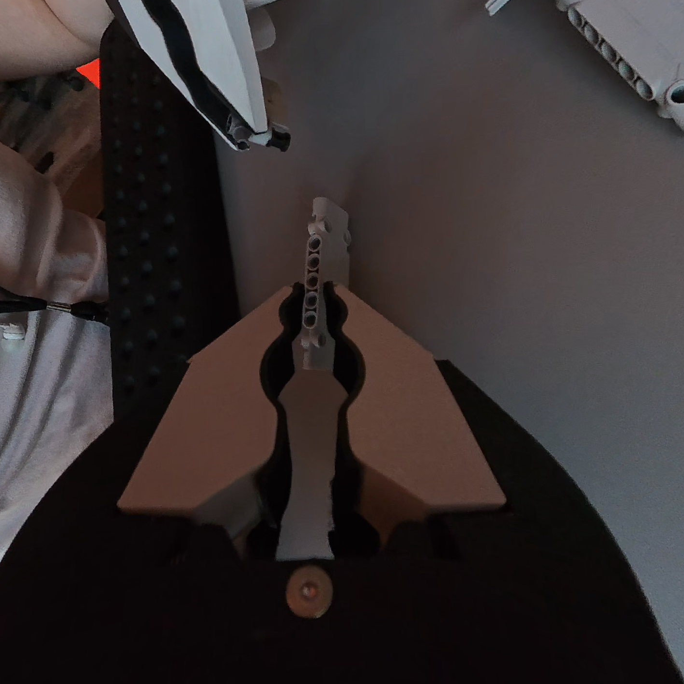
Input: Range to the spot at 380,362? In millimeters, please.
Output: ~96 millimeters.
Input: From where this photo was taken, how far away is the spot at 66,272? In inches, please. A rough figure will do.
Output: ~11 inches.
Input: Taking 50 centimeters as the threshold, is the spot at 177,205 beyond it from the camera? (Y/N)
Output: N.
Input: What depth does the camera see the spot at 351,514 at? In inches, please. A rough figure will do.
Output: ~7 inches.
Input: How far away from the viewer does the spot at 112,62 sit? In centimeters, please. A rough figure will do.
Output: ~27 centimeters.
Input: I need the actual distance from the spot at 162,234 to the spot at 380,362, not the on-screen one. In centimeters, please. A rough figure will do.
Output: ~18 centimeters.
